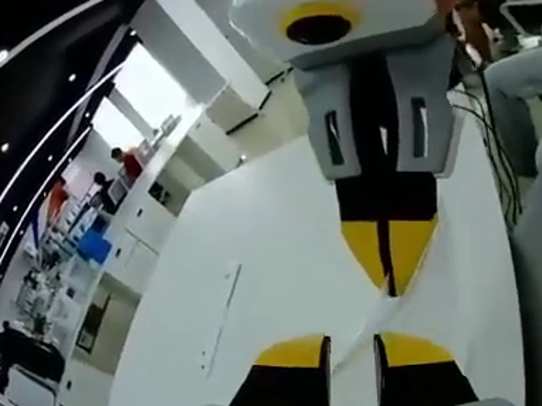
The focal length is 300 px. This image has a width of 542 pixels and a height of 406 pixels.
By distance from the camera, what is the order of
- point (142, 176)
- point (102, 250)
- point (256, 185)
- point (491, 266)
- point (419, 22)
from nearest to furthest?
point (419, 22) → point (491, 266) → point (256, 185) → point (102, 250) → point (142, 176)

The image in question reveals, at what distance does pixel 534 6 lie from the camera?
0.80 metres

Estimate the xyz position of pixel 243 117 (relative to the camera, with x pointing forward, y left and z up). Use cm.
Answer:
(431.4, 44.3, 124.5)

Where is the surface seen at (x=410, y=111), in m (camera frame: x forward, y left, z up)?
(0.119, -0.061, 0.041)

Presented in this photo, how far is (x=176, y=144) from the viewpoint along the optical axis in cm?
308.1

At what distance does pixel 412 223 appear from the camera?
12.9 cm

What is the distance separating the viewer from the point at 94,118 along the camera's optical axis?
584.4 centimetres

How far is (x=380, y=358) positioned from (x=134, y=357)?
1.03 metres

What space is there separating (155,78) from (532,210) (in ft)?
19.00

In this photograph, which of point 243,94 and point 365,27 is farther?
point 243,94

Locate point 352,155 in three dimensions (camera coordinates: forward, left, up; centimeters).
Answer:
(14.2, -3.9, 2.3)

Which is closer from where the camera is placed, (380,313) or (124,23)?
(380,313)

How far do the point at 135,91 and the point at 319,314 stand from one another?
19.893 ft

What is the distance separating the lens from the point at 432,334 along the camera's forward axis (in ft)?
1.03

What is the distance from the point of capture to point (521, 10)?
870mm

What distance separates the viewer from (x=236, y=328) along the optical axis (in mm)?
588

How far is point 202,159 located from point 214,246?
8.358 feet

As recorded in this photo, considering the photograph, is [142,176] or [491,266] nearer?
[491,266]

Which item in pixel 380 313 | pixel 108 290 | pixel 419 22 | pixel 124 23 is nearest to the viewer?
pixel 419 22

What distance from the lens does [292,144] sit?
948mm

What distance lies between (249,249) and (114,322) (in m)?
3.83

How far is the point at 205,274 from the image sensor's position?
32.13 inches

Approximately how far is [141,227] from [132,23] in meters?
3.35
